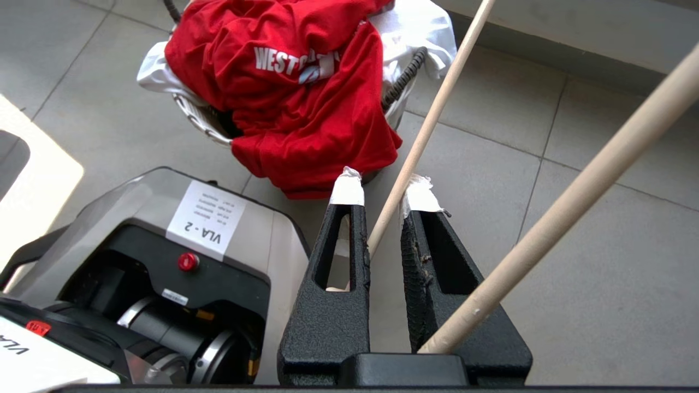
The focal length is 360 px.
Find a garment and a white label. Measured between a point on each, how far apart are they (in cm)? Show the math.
Garment: pixel (277, 59), depth ≈ 43.0 cm
White label: pixel (207, 216), depth ≈ 53.6 cm
Offset across the image ≈ 23.4 cm
Depth offset = 53.6 - 43.0 = 10.6 cm
Total distance = √(offset across the image² + depth offset²) = √(23.4² + 10.6²) = 25.7 cm
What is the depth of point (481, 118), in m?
0.805
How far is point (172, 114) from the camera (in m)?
0.868
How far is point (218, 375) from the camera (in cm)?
53.4
